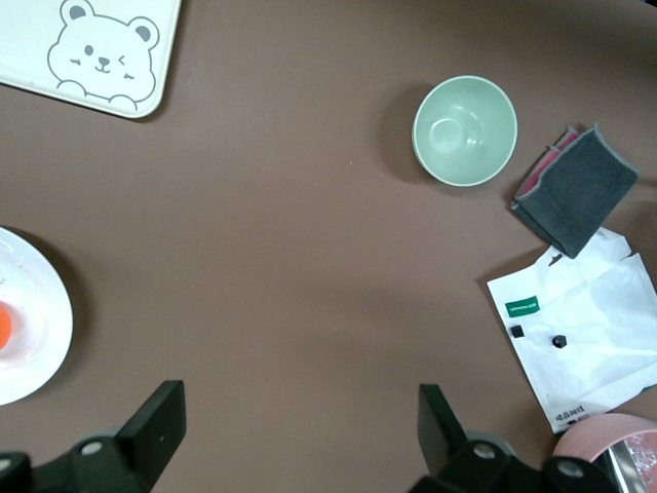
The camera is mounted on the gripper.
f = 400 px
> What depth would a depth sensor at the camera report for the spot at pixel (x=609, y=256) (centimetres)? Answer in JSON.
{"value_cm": 54.2}
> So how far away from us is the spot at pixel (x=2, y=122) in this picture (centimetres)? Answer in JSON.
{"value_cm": 44.7}
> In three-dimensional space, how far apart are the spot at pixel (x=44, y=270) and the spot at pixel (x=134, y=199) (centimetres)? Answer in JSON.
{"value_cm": 12.8}
